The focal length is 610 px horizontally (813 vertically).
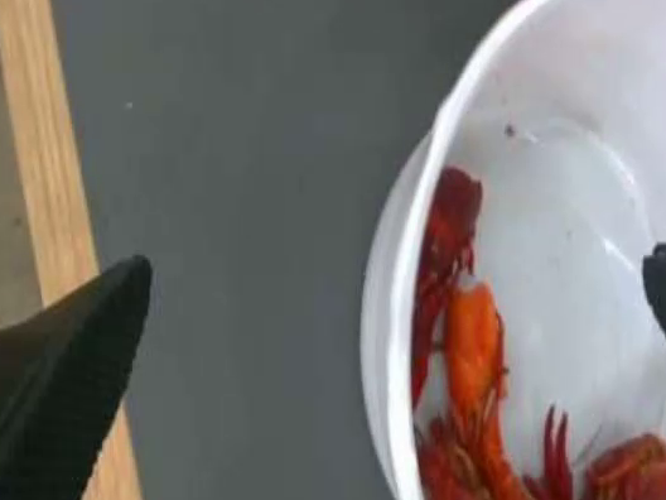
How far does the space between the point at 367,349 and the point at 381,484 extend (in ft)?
0.170

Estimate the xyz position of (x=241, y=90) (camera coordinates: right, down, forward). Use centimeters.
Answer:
(-4.1, -5.4, 27.2)

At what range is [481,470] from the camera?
10.92 inches

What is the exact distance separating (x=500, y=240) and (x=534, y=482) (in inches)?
3.57

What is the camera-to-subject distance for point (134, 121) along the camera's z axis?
25.7 cm

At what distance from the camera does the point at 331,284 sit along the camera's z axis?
28.4 cm

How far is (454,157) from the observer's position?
303 millimetres

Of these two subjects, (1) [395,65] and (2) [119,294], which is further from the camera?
(1) [395,65]

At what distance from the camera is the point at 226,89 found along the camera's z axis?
0.270 m

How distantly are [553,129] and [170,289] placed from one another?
8.08 inches

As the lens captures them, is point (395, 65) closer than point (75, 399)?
No

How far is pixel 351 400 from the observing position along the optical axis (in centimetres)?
28.6

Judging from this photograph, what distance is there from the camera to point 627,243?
1.104 feet

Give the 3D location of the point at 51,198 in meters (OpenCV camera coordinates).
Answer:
(-0.114, -0.016, 0.249)

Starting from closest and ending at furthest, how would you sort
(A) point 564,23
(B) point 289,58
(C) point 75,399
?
1. (C) point 75,399
2. (A) point 564,23
3. (B) point 289,58

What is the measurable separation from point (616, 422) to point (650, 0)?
17.0 centimetres

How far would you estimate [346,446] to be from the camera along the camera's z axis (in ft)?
0.935

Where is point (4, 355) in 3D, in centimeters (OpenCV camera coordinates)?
(-4.8, 1.1, 9.0)

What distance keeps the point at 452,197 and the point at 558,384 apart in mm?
105

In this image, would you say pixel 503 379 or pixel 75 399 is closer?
pixel 75 399

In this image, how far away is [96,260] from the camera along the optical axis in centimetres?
25.3

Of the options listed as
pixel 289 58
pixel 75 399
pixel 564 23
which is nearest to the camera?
pixel 75 399
